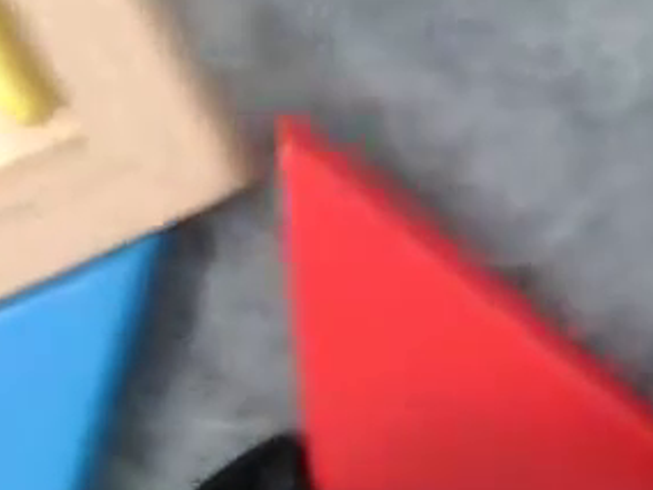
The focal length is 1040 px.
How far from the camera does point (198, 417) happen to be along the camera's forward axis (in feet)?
0.40

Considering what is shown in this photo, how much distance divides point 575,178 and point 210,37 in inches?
1.46

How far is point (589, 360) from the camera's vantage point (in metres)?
0.11

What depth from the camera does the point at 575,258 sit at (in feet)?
0.34

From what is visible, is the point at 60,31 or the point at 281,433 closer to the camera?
the point at 60,31

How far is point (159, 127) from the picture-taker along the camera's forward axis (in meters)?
0.10

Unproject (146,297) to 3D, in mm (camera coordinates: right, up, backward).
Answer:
(-19, -6, -114)

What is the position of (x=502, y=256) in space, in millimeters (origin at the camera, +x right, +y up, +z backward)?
(18, -1, -106)

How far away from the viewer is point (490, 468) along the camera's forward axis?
0.368 ft

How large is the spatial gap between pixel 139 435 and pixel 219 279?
0.02 meters

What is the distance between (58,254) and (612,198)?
0.06 m

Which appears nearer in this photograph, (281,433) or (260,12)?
(260,12)

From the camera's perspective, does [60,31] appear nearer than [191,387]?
Yes

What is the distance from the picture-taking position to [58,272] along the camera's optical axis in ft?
0.36

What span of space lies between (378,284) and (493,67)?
0.94 inches

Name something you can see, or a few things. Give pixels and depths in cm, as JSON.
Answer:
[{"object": "red triangle", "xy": [467, 435], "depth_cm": 11.0}]

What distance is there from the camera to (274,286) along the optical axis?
11.4cm

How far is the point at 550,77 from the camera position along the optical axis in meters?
0.10
